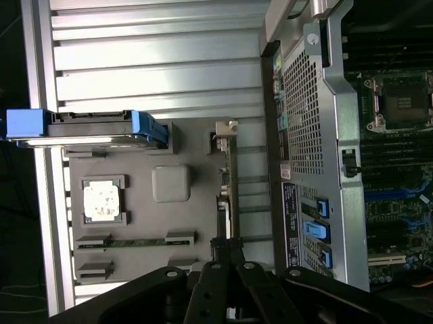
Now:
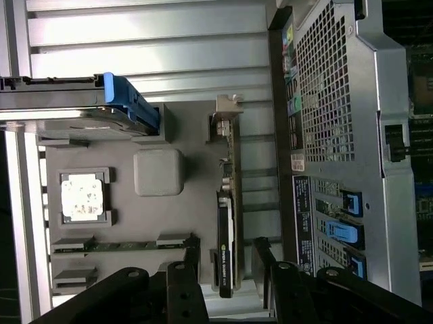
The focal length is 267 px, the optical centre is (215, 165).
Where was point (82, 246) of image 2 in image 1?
[101, 242]
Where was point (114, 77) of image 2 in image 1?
[139, 113]
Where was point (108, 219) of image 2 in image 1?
[123, 220]
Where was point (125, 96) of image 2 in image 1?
[146, 126]
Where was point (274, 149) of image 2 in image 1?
[266, 159]
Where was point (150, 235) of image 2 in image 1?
[159, 233]
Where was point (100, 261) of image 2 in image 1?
[116, 255]
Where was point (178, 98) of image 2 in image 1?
[183, 114]
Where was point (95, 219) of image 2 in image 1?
[112, 219]
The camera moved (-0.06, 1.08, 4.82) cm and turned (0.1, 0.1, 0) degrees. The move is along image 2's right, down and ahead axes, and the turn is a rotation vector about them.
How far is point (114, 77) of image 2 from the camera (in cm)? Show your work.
In image 1: (139, 113)
Lens distortion: small
Corrected for the turn = (139, 113) rotated by (-0.1, -0.1, 0) degrees = (139, 113)
Parallax in y = 113 − 77 = 36 px
Pixels from centre = 113 − 165 = -52 px
Depth = (focal length × move down − pixels from centre × move ahead) ÷ parallax = (267 × 1.08 − (-52) × 4.82) ÷ 36 = (288.36 − (-250.64)) ÷ 36 = 539 ÷ 36 = 15.0 cm
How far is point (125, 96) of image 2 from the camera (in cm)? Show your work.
In image 1: (146, 126)
Lens distortion: small
Corrected for the turn = (146, 126) rotated by (-0.1, -0.1, 0) degrees = (146, 126)
Parallax in y = 126 − 96 = 30 px
Pixels from centre = 126 − 165 = -39 px
Depth = (focal length × move down − pixels from centre × move ahead) ÷ parallax = (267 × 1.08 − (-39) × 4.82) ÷ 30 = (288.36 − (-187.98)) ÷ 30 = 476.34 ÷ 30 = 15.9 cm
